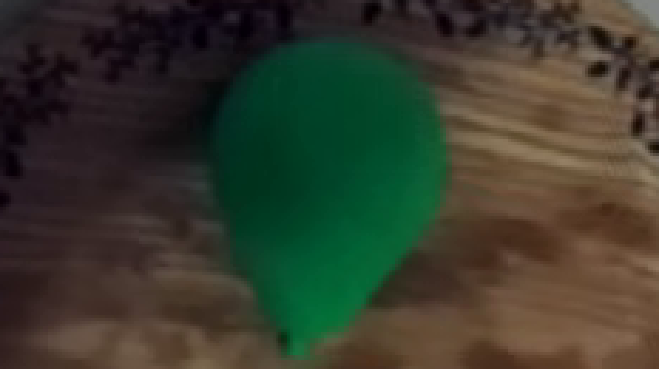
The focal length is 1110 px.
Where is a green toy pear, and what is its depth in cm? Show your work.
Position in the image: (328, 129)
Edges: (266, 54), (388, 276)
Size in the image = √((388 - 266)² + (276 - 54)²) = 253 px
True size ≈ 6.3 cm
Distance from the camera = focal length · true size / size in the image = 1110 · 6.3 / 253 = 27.6 cm
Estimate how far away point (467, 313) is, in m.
0.336
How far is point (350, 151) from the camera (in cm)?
26.4
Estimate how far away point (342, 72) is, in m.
0.270
